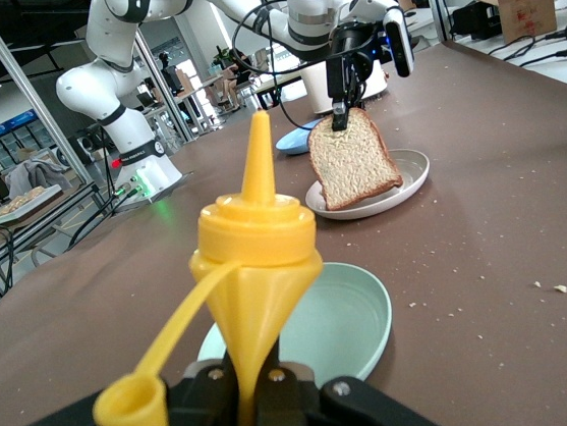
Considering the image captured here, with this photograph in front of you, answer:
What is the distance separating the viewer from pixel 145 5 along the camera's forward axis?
83.1cm

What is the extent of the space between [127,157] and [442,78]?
2.964 feet

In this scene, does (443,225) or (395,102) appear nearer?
(443,225)

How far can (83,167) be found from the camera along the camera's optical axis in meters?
2.097

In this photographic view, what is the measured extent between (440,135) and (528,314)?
469 millimetres

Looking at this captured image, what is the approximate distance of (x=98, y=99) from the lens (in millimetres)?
998

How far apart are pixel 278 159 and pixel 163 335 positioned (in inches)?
36.20

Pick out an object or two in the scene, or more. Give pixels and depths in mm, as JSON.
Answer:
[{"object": "yellow squeeze bottle", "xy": [257, 252], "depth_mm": 119}]

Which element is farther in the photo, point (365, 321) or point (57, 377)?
point (57, 377)

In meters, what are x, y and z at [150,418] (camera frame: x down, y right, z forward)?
(0.043, -0.028, 0.083)

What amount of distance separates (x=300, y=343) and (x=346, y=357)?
0.056 metres

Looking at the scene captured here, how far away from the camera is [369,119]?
581mm

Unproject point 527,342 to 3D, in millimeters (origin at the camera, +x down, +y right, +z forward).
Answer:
(99, 186, 300)

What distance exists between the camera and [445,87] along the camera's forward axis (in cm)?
98.0

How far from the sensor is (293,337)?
401 millimetres

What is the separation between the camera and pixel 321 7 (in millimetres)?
557

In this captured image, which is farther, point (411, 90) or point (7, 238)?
point (7, 238)

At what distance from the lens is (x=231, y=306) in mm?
119
